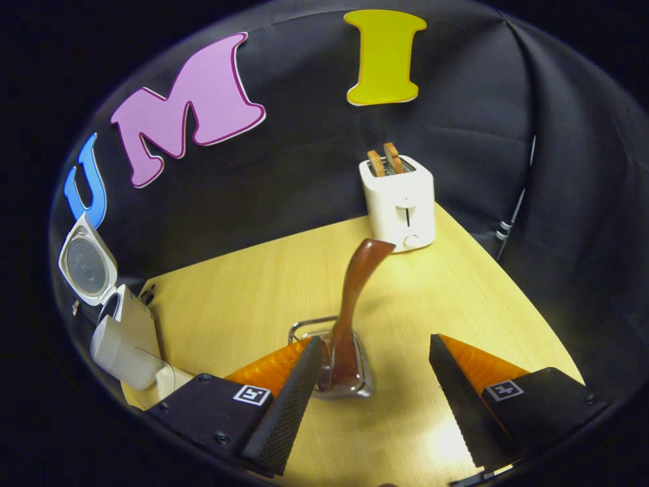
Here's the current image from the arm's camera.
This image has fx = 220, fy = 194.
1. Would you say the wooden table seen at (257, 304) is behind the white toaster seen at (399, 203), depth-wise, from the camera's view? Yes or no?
Yes.
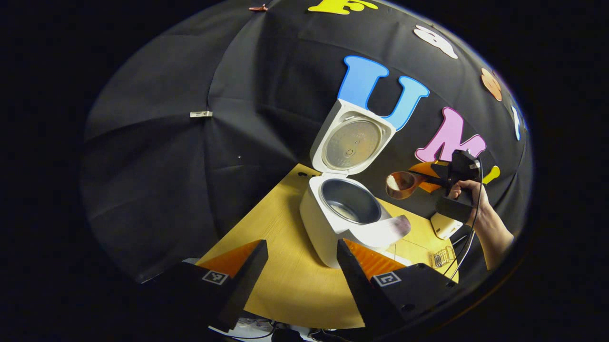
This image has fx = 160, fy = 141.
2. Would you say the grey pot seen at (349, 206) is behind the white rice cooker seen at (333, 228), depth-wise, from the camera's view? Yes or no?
Yes.
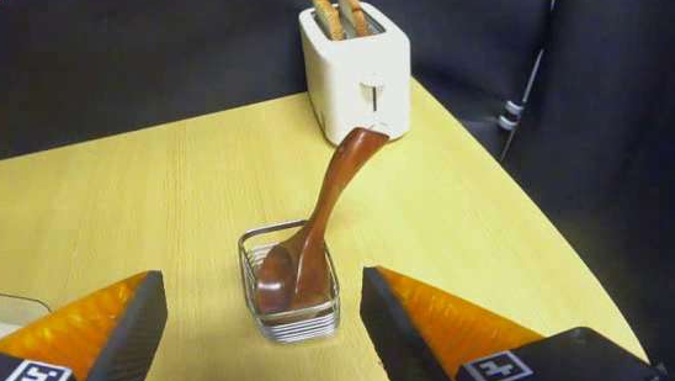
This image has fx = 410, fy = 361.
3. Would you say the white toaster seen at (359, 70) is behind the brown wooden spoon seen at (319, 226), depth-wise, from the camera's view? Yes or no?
Yes.
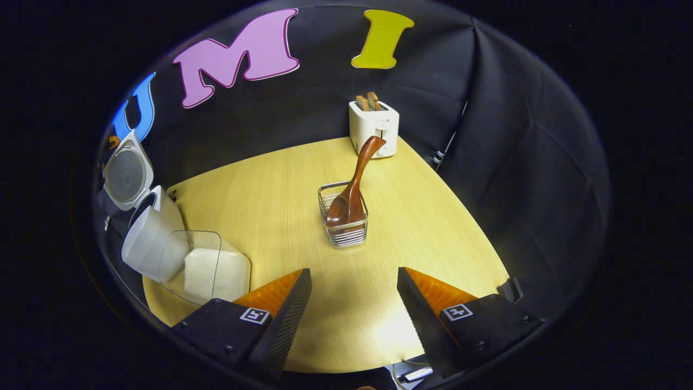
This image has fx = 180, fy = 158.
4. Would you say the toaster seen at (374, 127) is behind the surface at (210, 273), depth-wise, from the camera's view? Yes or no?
Yes.
